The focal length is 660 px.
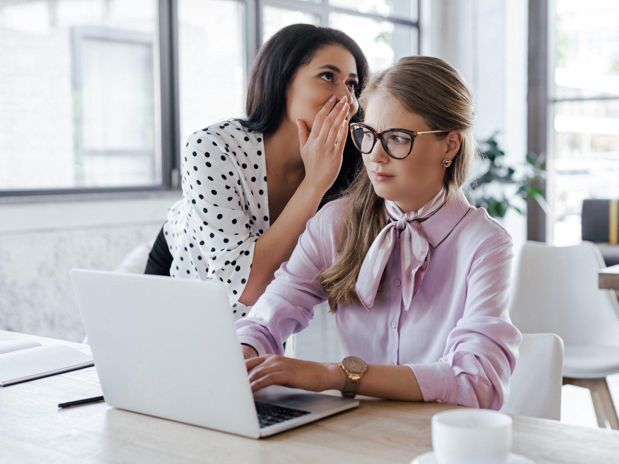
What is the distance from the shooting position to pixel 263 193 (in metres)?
1.62

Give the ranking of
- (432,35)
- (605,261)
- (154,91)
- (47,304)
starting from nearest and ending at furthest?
(47,304) → (154,91) → (605,261) → (432,35)

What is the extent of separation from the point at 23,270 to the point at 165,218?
0.88m

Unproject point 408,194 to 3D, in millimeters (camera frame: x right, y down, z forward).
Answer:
(192, -72, 1279)

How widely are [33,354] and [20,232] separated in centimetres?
204

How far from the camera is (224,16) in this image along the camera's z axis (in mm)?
4241

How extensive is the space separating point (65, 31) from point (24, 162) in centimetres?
75

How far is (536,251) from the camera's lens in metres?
2.49

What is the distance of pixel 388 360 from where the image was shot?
1.28 m

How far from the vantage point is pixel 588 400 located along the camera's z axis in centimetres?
299

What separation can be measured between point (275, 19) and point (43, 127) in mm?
1873

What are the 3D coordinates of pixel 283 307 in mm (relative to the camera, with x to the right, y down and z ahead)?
(-50, 147, 1284)

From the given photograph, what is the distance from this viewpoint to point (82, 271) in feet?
3.11

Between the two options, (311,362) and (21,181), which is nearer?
(311,362)

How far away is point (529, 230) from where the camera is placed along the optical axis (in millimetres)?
5841

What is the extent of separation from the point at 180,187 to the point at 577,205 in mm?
3484

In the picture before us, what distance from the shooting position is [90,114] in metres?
3.65

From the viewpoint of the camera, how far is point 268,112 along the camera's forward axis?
5.33 ft

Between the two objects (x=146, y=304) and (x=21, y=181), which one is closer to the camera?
(x=146, y=304)

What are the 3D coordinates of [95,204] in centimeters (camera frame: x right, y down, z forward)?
(-113, -15, 351)

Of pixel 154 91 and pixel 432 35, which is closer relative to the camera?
pixel 154 91

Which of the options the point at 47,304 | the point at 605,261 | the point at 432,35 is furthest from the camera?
the point at 432,35

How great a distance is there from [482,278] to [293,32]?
2.61 feet
